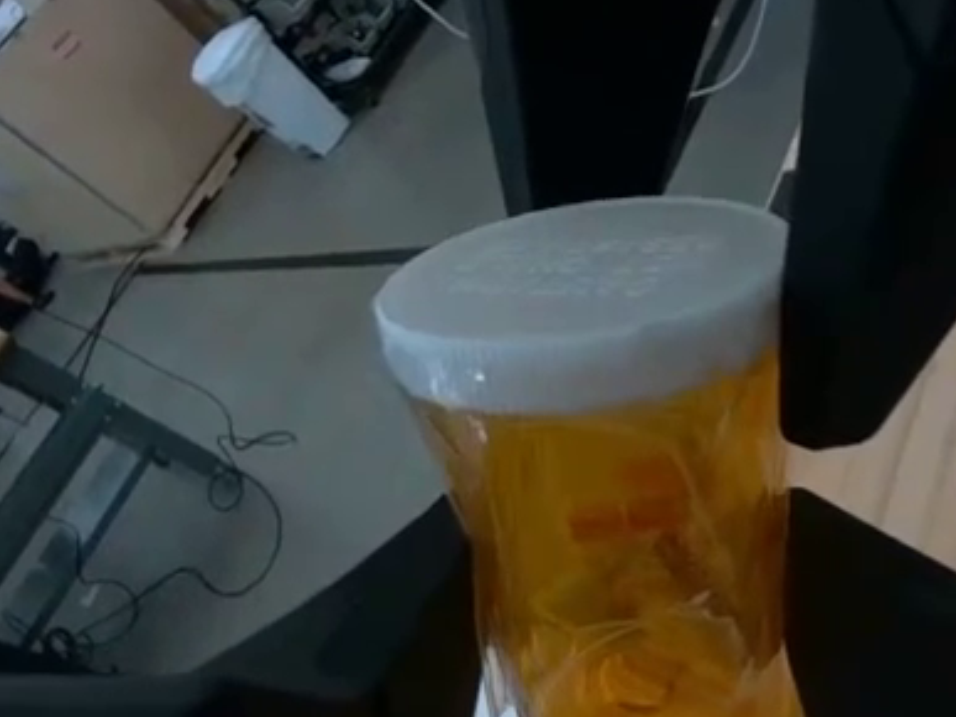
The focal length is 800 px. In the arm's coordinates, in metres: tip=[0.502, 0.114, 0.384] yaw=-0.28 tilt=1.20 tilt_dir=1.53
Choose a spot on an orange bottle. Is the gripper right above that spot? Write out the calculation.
Orange bottle: at (613, 522)
Spot straight below the gripper: (642, 532)
Error right in the picture ≈ 0.010 m, ignoring height (the point only appears left of the landing spot because of the viewpoint)
Error up in the picture ≈ -0.018 m
Picture right, in the arm's axes = (cos(yaw), sin(yaw)) = (cos(-0.28), sin(-0.28)) = (0.961, -0.276)
Picture up, in the arm's axes = (-sin(yaw), cos(yaw)) = (0.276, 0.961)
Move = error right · picture right + error up · picture up = 0.010 · (0.961, -0.276) + (-0.018) · (0.276, 0.961) = (0.005, -0.020) m
Goal = tip + move = (0.502, 0.114) + (0.005, -0.020) = (0.507, 0.094) m
Distance to move = √(0.005² + (-0.020)²) = 0.021 m
Lined up (within 0.02 m)? 0.021 ≥ 0.02, so no
